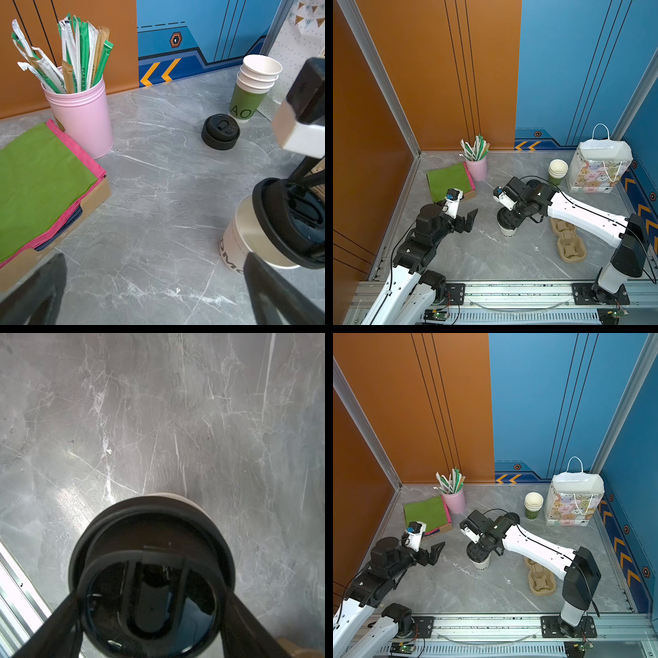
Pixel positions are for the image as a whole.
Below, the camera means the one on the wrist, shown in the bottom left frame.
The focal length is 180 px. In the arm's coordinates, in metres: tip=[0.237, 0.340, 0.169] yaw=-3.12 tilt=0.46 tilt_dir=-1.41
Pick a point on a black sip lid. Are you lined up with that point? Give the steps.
Black sip lid: at (151, 535)
Spot straight below the gripper: (149, 594)
Gap right in the picture: about 0.002 m
Gap up in the picture: about 0.032 m
Picture right, in the arm's axes = (cos(yaw), sin(yaw)) = (cos(-3.12), sin(-3.12)) = (-1.000, -0.022)
Picture up, in the arm's axes = (-sin(yaw), cos(yaw)) = (0.022, -1.000)
Move = gap right * picture right + gap up * picture up = 0.002 * (-1.000, -0.022) + 0.032 * (0.022, -1.000) = (-0.001, -0.032) m
Target = tip + move = (0.237, 0.340) + (-0.001, -0.032) = (0.236, 0.308) m
Distance to move = sqrt((-0.001)^2 + (-0.032)^2) = 0.032 m
Lined up (within 0.02 m)? 0.032 >= 0.02, so no
